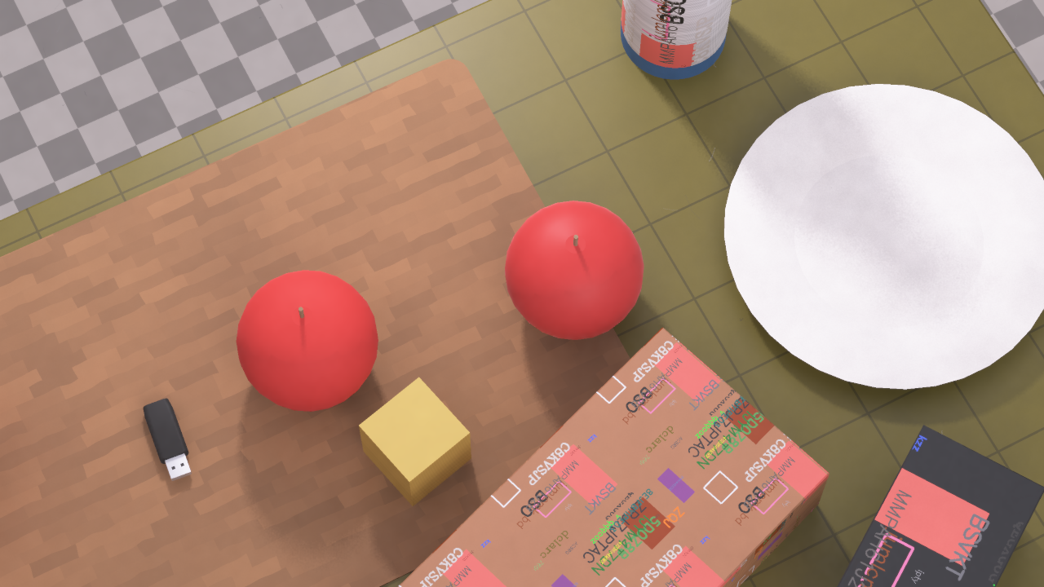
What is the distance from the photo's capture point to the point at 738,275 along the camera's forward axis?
143.2 centimetres

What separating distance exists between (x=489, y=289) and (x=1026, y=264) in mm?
314

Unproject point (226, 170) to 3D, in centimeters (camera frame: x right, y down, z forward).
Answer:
(-17.7, -7.3, 147.4)

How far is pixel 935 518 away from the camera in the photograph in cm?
131.8

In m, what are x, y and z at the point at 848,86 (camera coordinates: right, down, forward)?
(0.198, -0.126, 1.497)

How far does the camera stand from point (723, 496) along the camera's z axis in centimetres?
133.7

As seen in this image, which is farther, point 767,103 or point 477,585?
point 767,103

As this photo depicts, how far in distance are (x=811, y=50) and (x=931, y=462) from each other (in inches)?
11.84

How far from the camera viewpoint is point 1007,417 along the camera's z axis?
1.414 meters

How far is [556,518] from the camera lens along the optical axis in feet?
4.369

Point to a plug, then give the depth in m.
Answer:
(167, 438), 1.398 m

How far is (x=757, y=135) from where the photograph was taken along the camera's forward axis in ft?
4.869

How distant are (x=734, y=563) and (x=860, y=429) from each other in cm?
13.7

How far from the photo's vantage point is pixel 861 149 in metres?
1.474

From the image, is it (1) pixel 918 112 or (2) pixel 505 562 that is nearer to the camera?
(2) pixel 505 562

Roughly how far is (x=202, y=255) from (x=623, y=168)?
0.256 m

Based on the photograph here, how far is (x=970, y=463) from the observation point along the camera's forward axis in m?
1.330
